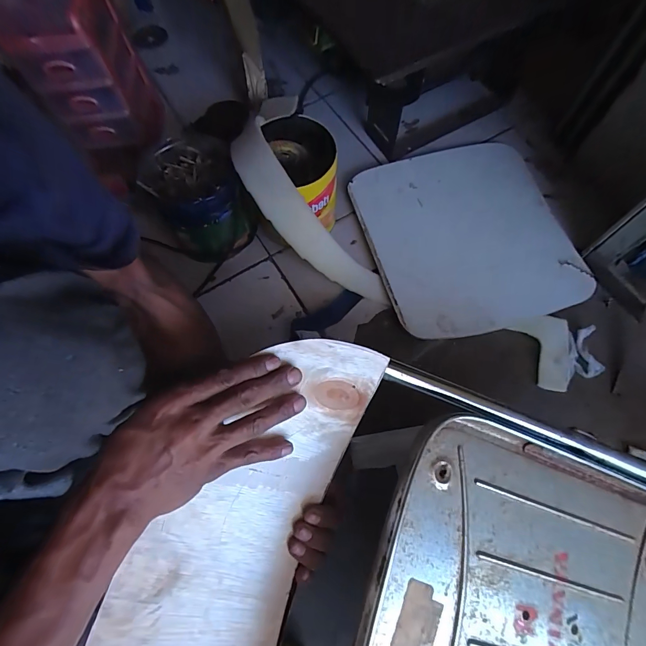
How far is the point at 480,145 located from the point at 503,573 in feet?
2.448

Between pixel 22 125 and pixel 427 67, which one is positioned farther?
pixel 427 67

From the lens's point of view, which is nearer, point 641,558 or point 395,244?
point 641,558

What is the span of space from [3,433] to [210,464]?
0.483 ft

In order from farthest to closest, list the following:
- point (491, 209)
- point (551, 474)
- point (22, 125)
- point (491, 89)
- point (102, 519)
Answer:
point (491, 89), point (491, 209), point (551, 474), point (102, 519), point (22, 125)

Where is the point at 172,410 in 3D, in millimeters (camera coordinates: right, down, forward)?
(-113, 65, 271)

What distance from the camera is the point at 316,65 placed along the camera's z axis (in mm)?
734

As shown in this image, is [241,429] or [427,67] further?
[427,67]

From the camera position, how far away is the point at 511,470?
0.368m

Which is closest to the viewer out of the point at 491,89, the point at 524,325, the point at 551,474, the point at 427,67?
the point at 551,474

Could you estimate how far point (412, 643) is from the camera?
303mm

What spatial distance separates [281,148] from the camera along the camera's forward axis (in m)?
0.575

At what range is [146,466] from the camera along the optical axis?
26.3 cm

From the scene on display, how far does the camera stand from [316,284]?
2.114ft

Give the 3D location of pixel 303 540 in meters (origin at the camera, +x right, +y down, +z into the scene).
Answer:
(-0.019, 0.209, 0.347)

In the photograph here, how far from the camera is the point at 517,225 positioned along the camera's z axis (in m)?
0.674

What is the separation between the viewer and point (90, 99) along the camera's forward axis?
590mm

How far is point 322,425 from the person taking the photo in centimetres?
35.6

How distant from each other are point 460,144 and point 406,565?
0.759 metres

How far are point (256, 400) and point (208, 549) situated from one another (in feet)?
0.485

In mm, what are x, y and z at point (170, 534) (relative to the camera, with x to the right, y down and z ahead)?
(-132, 183, 313)

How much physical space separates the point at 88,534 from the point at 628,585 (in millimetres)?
513

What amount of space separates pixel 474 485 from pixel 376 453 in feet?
0.733
